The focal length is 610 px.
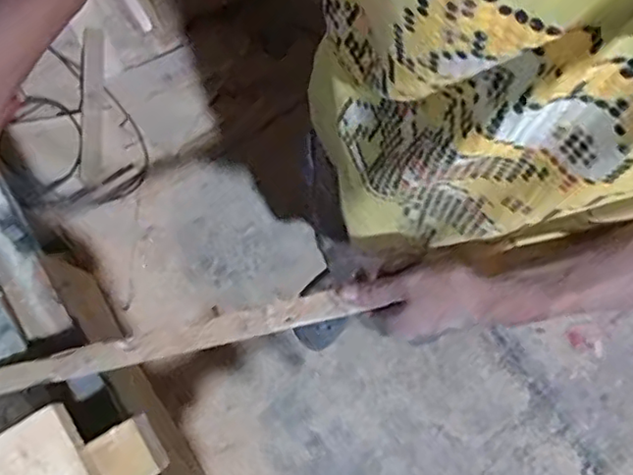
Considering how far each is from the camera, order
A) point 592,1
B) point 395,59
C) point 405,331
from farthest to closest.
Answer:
1. point 405,331
2. point 395,59
3. point 592,1

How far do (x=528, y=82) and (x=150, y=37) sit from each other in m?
1.287

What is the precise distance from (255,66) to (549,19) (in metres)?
1.276

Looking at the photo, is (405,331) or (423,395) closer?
(405,331)

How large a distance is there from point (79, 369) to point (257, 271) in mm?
834

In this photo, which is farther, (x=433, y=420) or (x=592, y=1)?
(x=433, y=420)

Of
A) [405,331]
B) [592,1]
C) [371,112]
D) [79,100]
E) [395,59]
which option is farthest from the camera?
[79,100]

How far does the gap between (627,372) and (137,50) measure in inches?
52.65

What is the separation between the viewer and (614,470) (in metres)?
1.340

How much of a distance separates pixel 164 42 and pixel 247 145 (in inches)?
11.99

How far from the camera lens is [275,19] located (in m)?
1.438

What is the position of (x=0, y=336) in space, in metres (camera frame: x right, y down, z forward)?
(-0.312, 0.097, 0.601)

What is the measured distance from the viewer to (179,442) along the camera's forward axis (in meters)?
1.289

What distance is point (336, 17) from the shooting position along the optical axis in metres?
0.417

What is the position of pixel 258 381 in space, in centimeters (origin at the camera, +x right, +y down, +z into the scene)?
(-12.8, 31.6, 134.5)

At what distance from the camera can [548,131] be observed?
0.315 meters

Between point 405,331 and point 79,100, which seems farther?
point 79,100

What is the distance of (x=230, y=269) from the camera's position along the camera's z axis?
4.589 feet

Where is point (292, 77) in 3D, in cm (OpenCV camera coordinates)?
(-5.7, -38.8, 147.9)

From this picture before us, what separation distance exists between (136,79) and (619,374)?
1.281m

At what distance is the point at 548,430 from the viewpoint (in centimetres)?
136.9

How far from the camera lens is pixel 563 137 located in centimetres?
31.2

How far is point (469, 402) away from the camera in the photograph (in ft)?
4.534
